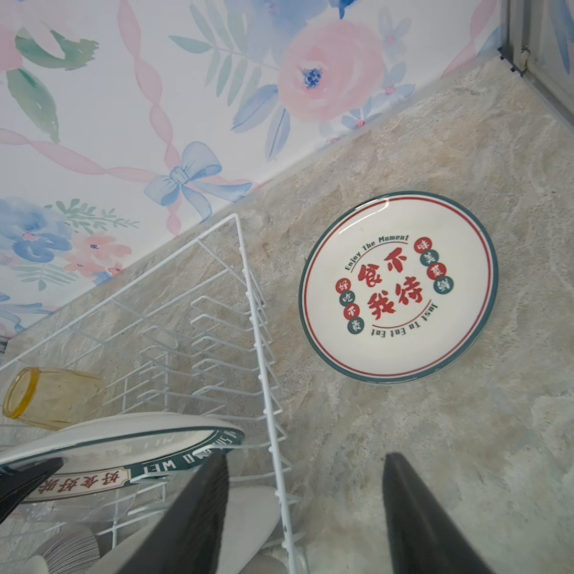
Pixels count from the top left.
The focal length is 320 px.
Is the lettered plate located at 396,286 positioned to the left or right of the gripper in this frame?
right
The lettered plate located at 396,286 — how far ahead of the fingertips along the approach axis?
9.3 inches
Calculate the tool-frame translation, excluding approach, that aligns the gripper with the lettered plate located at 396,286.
3.9 inches to the right and 2.5 inches down
